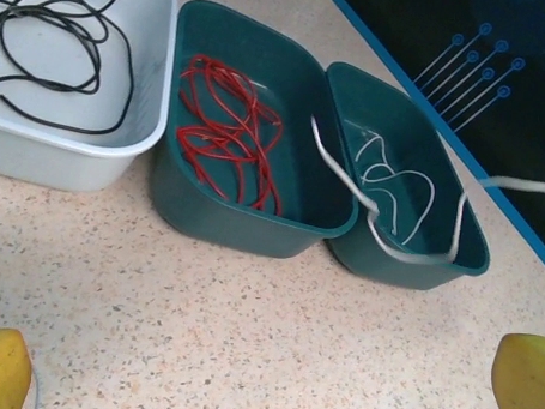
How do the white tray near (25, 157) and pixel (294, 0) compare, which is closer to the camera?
The white tray near (25, 157).
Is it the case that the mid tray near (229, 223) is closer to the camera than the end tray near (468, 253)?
Yes.
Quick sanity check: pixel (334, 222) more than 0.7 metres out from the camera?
No.
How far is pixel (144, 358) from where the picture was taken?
0.284 metres.
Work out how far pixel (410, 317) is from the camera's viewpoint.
0.440 metres.
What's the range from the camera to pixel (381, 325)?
0.413 metres.
